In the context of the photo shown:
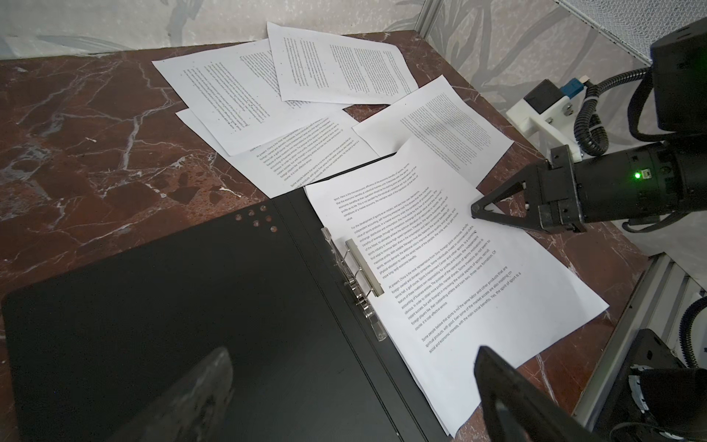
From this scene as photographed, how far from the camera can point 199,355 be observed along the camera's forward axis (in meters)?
0.221

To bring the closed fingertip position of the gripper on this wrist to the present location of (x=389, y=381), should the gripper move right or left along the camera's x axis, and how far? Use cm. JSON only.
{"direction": "right", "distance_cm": 3.8}

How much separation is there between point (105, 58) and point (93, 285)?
1.064 ft

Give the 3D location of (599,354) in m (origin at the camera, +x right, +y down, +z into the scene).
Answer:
(0.333, 0.169, 0.334)

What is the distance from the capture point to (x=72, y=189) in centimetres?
26.2

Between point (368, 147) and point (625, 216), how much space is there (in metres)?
0.304

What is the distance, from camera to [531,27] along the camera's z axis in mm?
522

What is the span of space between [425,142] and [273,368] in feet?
1.313

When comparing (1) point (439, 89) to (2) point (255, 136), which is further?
(1) point (439, 89)

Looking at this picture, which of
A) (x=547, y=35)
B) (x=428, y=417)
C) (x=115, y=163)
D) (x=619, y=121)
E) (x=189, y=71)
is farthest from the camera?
(x=547, y=35)

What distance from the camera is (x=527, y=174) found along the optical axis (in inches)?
10.23

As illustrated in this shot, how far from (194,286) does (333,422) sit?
0.585 ft

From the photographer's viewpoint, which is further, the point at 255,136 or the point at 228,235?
the point at 255,136

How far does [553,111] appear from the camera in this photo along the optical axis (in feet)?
0.823

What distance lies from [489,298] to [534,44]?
1.734ft

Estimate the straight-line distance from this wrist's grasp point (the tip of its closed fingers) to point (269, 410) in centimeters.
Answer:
17.6

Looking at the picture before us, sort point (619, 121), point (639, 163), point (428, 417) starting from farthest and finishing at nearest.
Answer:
1. point (619, 121)
2. point (428, 417)
3. point (639, 163)

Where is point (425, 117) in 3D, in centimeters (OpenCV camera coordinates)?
(14.3, -18.8, 48.8)

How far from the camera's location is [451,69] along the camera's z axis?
0.617 meters

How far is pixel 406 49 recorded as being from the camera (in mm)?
605

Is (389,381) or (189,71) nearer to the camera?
(389,381)

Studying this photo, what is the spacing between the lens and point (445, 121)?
50.0 cm

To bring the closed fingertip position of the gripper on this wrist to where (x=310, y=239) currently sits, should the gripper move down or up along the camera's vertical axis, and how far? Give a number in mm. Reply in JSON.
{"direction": "up", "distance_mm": 28}

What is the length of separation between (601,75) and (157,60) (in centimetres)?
77.0

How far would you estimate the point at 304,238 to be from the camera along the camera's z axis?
0.301 metres

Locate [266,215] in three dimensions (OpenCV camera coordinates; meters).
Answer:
(-0.104, -0.005, 0.303)

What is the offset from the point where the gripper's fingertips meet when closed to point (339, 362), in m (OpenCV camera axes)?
(-0.012, 0.082, 0.153)
